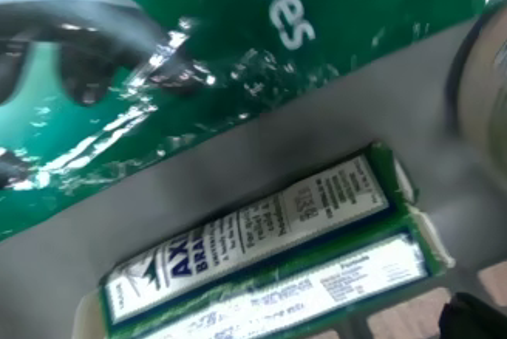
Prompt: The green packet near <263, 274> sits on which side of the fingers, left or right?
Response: right

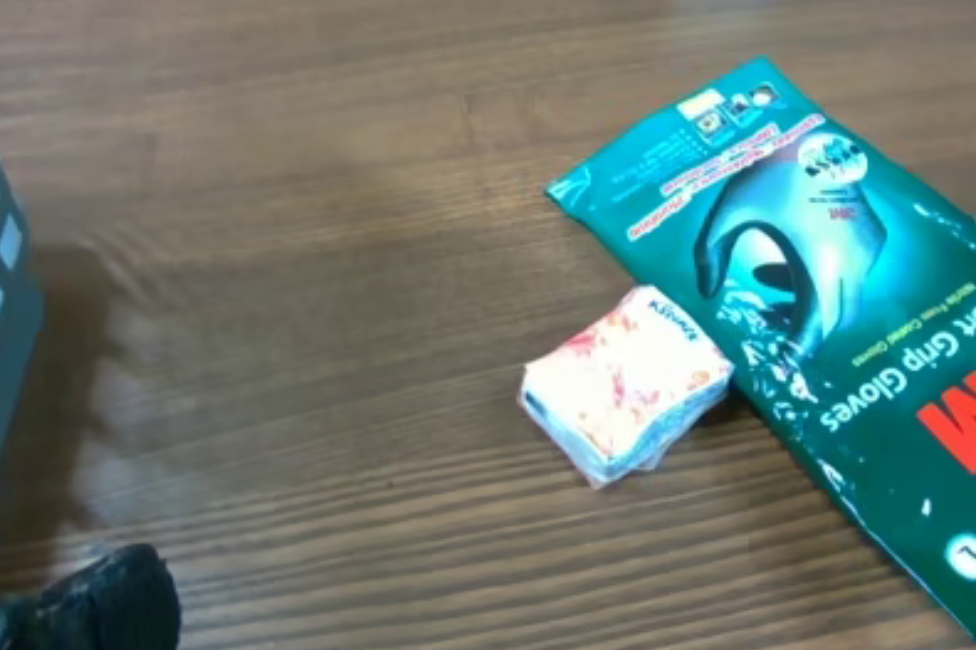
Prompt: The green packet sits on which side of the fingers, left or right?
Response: right

